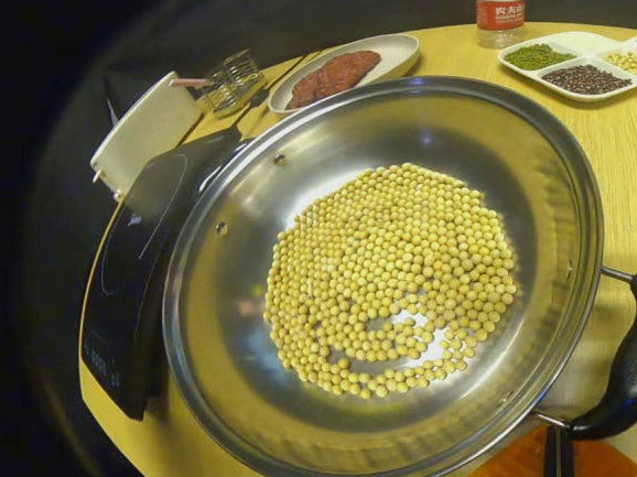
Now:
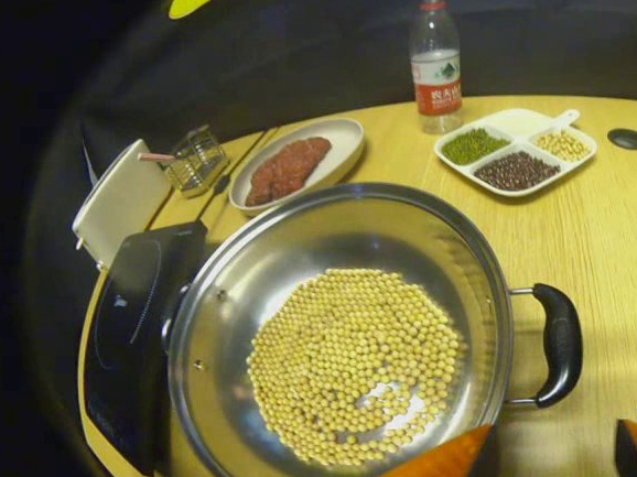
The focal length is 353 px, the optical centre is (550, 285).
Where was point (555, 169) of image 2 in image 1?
[627, 81]
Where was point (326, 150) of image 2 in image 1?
[376, 61]
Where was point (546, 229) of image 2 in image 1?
[619, 133]
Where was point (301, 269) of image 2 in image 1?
[341, 166]
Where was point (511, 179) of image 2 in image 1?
[582, 85]
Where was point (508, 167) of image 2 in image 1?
[577, 76]
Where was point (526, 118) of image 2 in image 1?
[592, 39]
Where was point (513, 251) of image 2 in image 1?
[584, 150]
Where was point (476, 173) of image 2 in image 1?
[544, 77]
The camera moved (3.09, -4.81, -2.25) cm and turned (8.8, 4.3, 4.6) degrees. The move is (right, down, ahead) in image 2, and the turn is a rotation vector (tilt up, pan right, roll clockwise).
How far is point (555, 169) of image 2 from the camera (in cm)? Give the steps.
Match in image 1: (627, 81)
Lens distortion: too large to triangulate
Depth ≈ 34.9 cm
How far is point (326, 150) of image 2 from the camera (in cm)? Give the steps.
Match in image 1: (376, 61)
Lens distortion: too large to triangulate
Depth ≈ 38.8 cm
